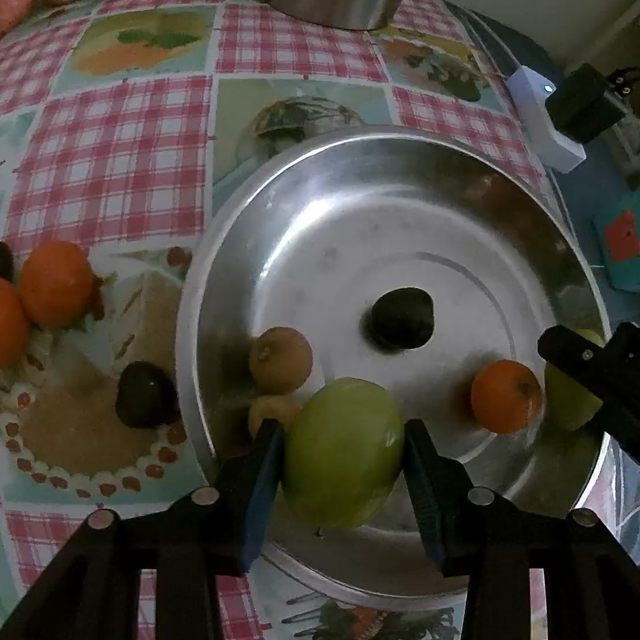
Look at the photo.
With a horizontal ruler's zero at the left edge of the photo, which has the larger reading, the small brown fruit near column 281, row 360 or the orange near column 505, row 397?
the orange

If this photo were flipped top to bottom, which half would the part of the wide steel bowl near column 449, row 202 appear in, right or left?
right

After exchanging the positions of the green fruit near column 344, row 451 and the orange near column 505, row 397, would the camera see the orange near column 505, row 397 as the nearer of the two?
yes

